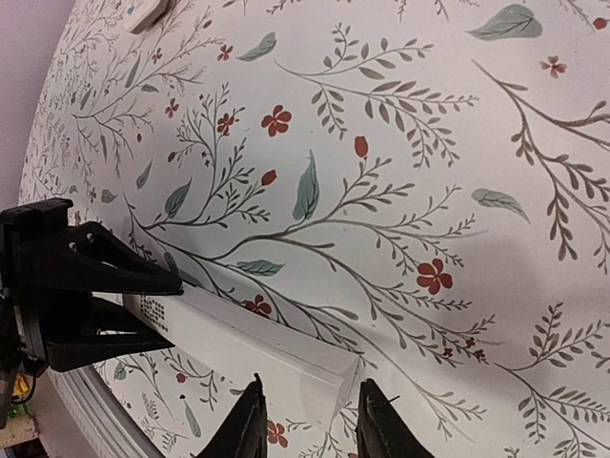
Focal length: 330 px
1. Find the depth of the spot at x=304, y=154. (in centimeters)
15.0cm.
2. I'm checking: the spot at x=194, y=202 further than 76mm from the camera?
Yep.
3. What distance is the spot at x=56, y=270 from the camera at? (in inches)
4.9in.
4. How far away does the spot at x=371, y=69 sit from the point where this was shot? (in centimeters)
13.4cm.
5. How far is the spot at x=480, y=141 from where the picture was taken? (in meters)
0.112m.
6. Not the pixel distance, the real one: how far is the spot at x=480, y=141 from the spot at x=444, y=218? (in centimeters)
3.4cm.
